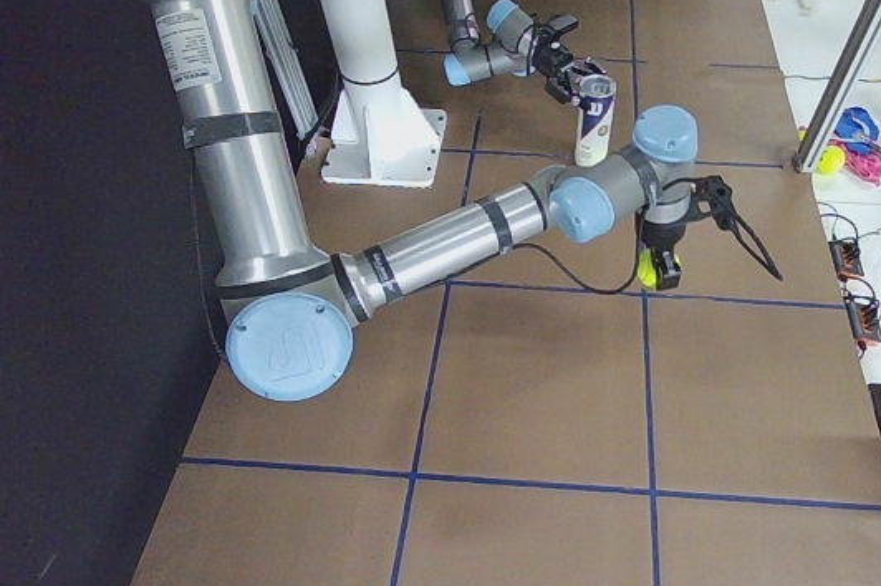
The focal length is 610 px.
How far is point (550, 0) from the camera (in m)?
1.875
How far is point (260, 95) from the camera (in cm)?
58.0
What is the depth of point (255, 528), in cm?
97.6
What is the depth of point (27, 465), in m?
0.816
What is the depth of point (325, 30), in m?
1.209
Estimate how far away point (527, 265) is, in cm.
128.3
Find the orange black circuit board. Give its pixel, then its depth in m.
(845, 252), 1.379 m
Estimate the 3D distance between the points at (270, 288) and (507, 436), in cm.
57.0
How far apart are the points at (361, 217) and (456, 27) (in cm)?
52.3
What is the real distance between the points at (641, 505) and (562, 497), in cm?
12.9
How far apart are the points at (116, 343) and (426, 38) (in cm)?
119.8
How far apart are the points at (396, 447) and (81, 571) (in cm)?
51.2
